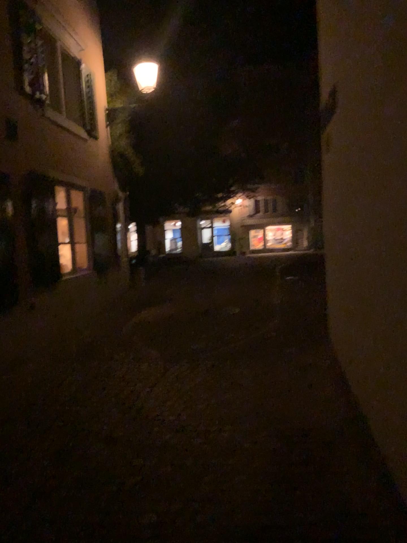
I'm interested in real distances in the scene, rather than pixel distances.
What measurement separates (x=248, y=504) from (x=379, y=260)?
1498 millimetres

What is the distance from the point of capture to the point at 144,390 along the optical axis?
13.9 feet

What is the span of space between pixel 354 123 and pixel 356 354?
1.68 metres

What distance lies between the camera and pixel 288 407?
3.59 metres

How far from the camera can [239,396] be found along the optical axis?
390cm

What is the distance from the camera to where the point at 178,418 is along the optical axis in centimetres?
359

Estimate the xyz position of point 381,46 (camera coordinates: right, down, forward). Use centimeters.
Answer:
(91, -111, 231)

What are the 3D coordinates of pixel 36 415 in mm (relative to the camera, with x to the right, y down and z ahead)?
(-1382, 1246, 3766)

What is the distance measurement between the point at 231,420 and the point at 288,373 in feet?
3.63

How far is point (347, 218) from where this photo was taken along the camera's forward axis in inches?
141

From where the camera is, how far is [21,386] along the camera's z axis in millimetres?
4438

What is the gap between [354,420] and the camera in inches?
128

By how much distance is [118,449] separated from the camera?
3.15 metres

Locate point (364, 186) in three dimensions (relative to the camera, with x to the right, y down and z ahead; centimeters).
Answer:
(103, -50, 288)

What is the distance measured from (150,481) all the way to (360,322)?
5.84 feet

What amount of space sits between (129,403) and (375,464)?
208cm

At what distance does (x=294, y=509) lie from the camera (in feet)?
7.78
